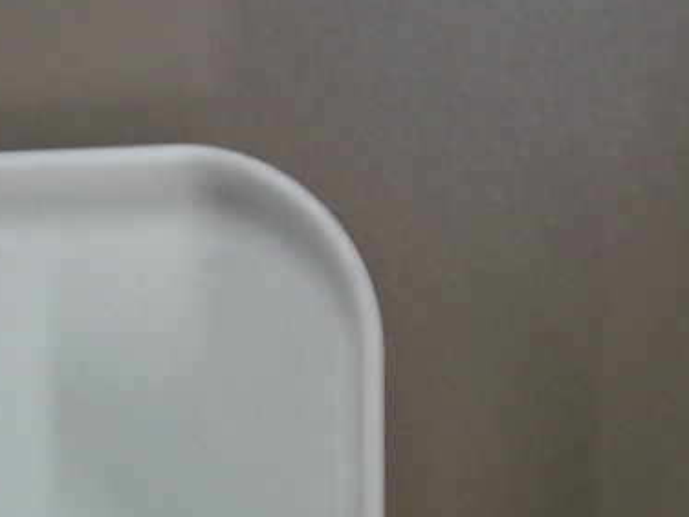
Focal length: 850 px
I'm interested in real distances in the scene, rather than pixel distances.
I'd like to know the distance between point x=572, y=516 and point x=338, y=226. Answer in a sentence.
It comes to 7.3 centimetres.
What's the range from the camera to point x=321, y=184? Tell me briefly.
Roughly 17.4 centimetres from the viewpoint.
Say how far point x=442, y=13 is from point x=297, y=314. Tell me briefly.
About 6.6 centimetres, straight-line.
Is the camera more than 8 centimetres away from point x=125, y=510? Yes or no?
Yes.
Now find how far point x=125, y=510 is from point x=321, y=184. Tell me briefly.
Just about 7.6 centimetres.
